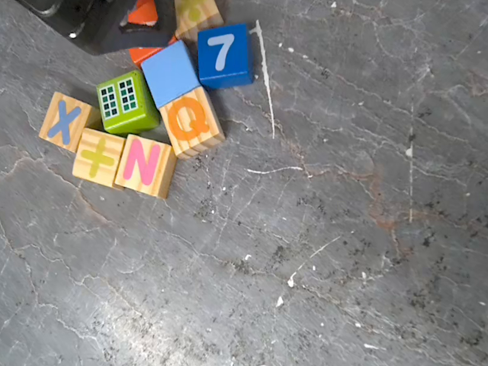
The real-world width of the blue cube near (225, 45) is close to 31 mm.
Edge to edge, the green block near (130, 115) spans 32 mm.
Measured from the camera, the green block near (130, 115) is 236 mm away.
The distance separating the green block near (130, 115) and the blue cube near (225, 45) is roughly 67 mm.
